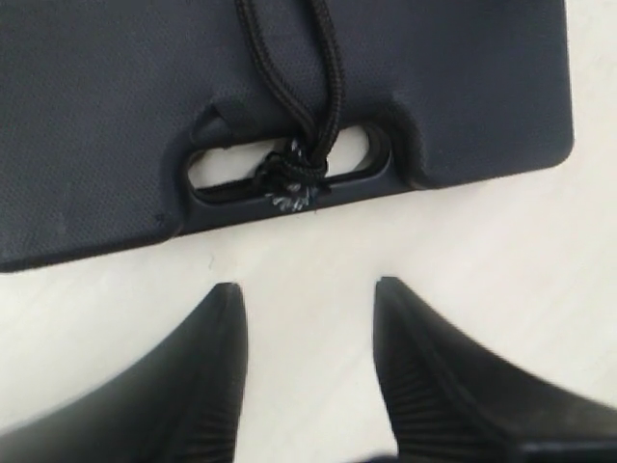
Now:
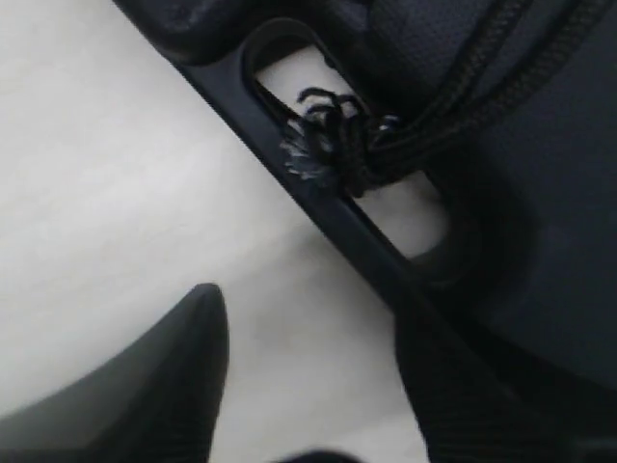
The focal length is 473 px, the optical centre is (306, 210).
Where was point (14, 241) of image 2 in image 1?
out of view
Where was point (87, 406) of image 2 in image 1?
on the gripper
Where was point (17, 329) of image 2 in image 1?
[24, 348]
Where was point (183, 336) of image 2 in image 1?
on the gripper
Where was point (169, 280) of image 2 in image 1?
[128, 262]
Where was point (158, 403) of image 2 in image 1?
on the gripper
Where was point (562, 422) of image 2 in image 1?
on the gripper
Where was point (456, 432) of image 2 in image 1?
on the gripper
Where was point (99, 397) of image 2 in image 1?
on the gripper
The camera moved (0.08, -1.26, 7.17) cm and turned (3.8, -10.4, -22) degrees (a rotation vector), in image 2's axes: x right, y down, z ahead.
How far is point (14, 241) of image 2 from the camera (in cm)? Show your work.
Match in image 1: out of view, so can't triangulate
Depth ≈ 20.2 cm
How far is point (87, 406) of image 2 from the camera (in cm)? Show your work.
Match in image 1: it moves with the camera, so can't triangulate
Depth ≈ 6.5 cm
